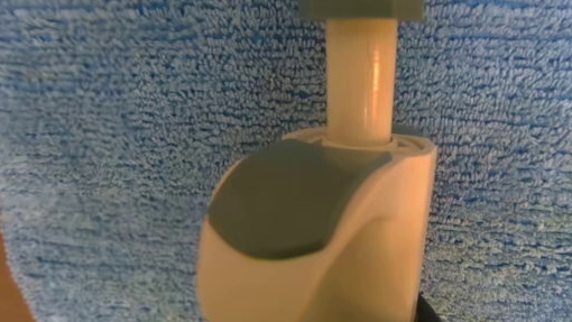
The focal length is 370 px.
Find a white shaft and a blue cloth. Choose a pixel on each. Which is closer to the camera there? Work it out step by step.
White shaft: at (360, 37), depth ≈ 6.3 cm
Blue cloth: at (155, 75), depth ≈ 11.2 cm
Comparison: 6.3 < 11.2
Closer: white shaft
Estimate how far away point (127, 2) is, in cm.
10.5
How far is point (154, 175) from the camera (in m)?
0.13
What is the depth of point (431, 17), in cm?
9.3
